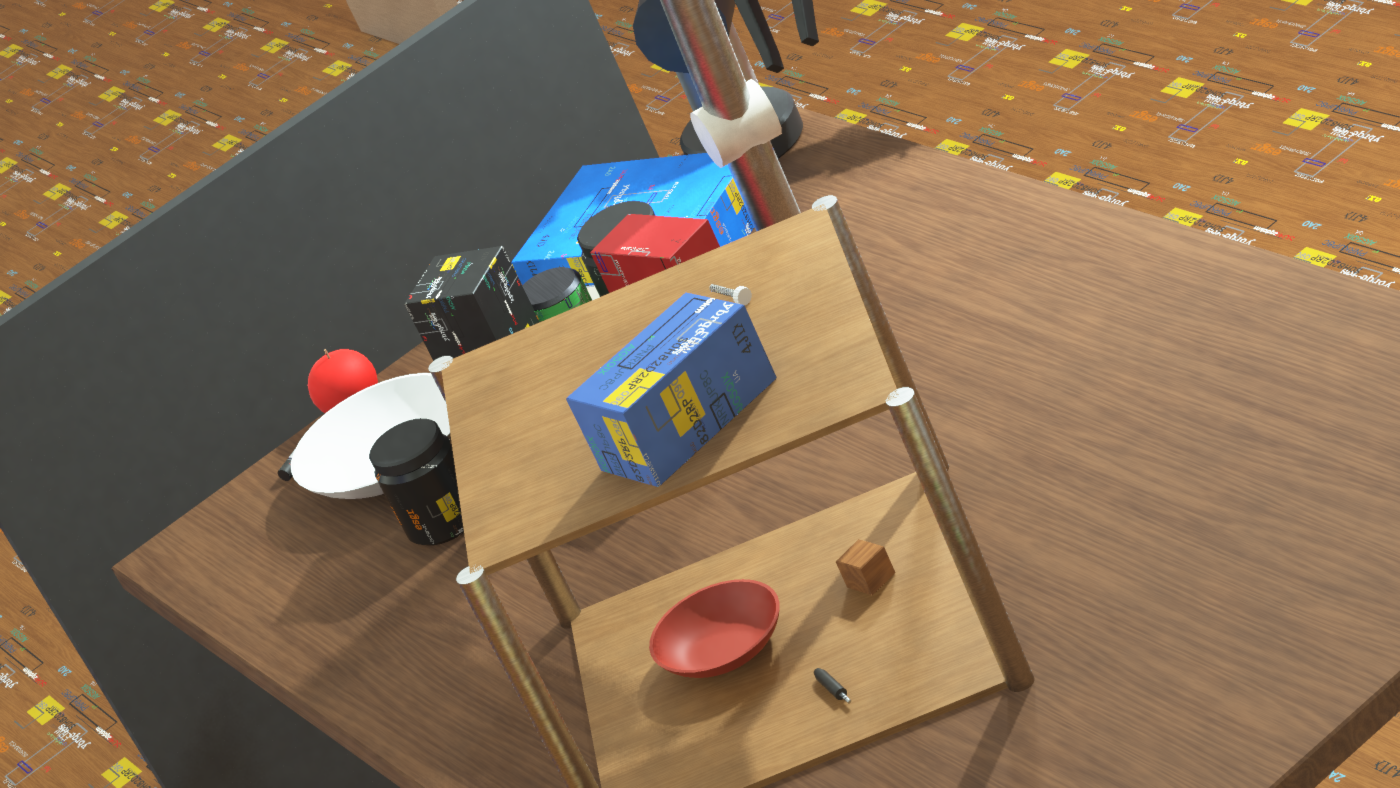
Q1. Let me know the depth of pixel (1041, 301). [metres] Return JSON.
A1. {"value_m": 2.84}

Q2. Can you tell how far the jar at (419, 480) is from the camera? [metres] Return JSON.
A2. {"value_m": 2.85}

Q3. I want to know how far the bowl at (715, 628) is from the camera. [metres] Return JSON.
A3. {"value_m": 2.61}

